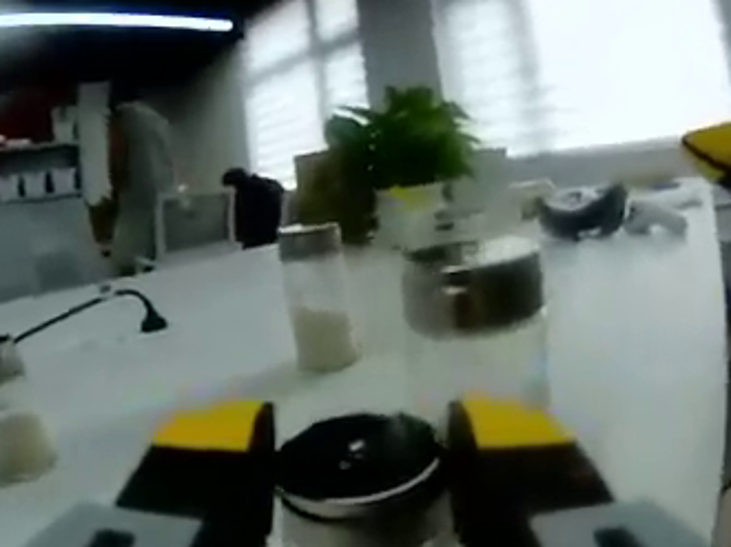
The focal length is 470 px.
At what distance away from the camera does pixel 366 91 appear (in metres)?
3.17

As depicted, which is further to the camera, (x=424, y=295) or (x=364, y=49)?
(x=364, y=49)

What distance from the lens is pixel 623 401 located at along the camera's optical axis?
25.1cm

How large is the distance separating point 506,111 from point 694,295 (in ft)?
7.67

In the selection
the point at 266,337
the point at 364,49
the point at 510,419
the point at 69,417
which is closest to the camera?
the point at 510,419

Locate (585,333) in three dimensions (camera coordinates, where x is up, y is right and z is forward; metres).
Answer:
(-0.058, 0.191, 0.372)

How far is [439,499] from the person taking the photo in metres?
0.11

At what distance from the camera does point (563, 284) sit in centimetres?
53.4

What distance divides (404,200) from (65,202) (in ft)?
3.69

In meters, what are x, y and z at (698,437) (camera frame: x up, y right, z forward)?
(-0.096, 0.175, 0.189)

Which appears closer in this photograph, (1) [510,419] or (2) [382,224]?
(1) [510,419]

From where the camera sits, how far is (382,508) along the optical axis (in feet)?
0.32

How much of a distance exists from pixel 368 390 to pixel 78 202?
1.40 m

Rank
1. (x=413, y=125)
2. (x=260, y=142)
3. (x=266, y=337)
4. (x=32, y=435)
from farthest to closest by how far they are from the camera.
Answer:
(x=260, y=142) > (x=413, y=125) > (x=266, y=337) > (x=32, y=435)

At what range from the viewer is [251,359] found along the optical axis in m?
0.44

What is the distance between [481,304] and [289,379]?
26.8 centimetres

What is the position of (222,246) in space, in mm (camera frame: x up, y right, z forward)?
(126, -744, 2338)

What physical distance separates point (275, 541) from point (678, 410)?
22.8 cm

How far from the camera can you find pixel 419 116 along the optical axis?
3.270ft

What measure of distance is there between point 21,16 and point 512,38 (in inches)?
140.91

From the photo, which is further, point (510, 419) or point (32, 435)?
point (32, 435)

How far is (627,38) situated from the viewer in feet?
6.12

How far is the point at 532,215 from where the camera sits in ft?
3.67
